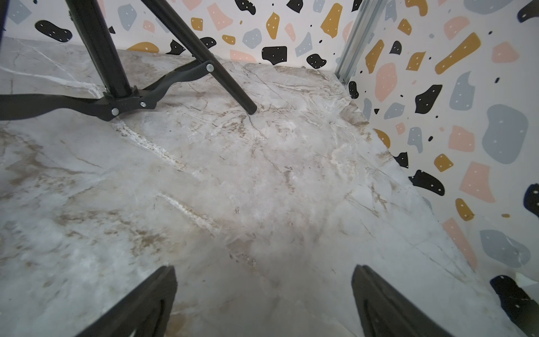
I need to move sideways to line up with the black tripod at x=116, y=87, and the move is 16.2 cm left.
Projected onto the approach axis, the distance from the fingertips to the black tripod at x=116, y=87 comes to 15.4 cm.
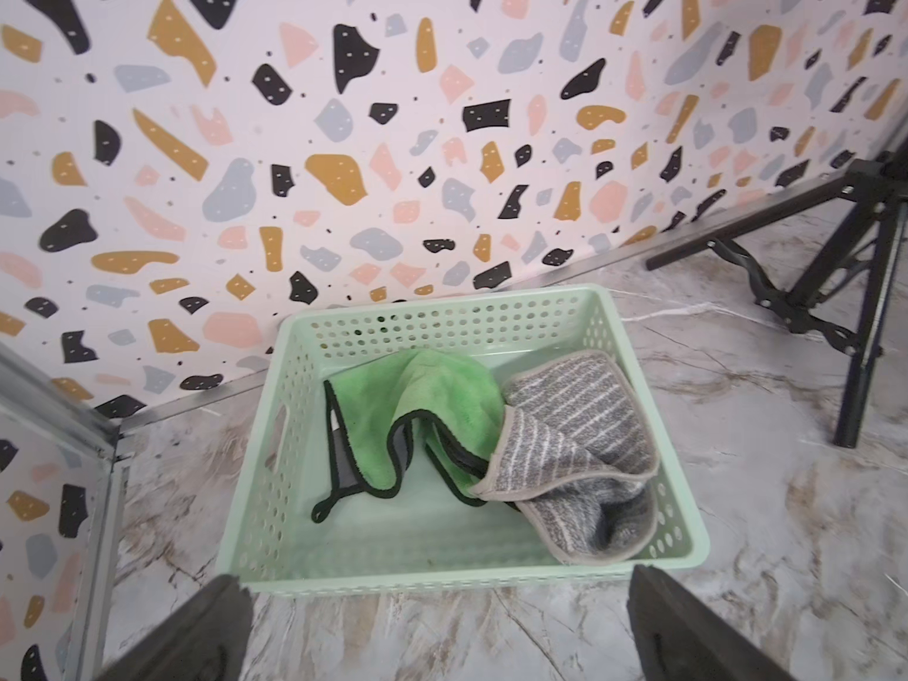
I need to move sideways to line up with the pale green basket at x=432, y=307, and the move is 0.7 cm left.
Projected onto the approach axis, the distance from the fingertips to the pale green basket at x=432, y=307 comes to 32.4 cm.
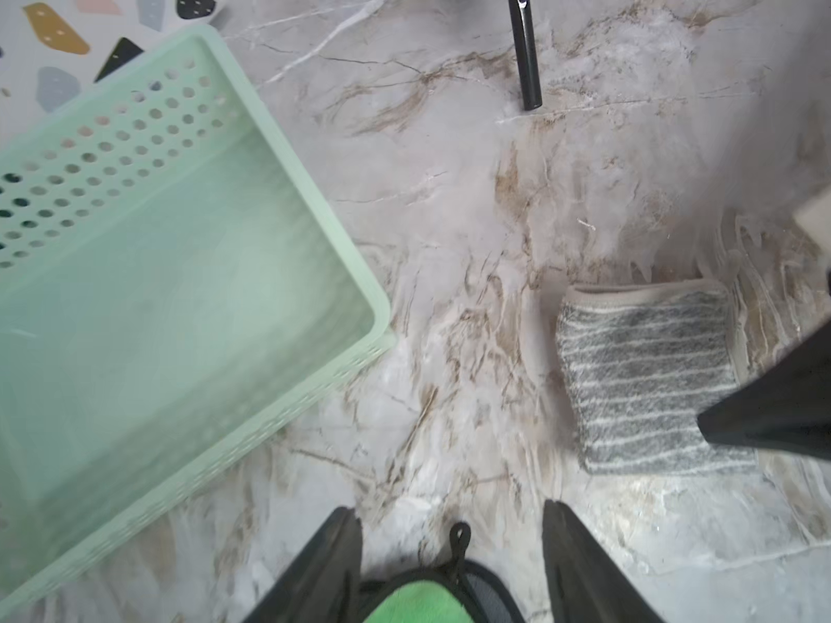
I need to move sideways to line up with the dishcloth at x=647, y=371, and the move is 14.8 cm right.
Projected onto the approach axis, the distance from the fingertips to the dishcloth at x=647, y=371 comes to 16.0 cm.
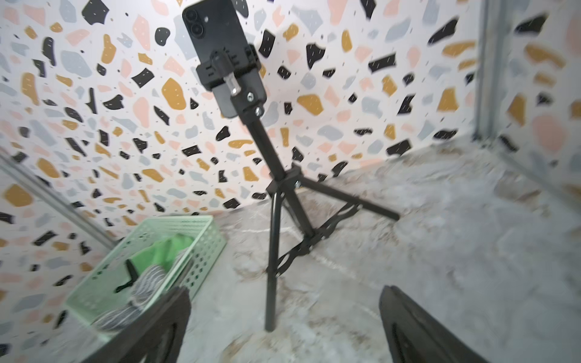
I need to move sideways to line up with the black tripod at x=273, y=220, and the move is 2.2 cm left.
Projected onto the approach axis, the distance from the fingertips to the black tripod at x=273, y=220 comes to 18.8 cm.
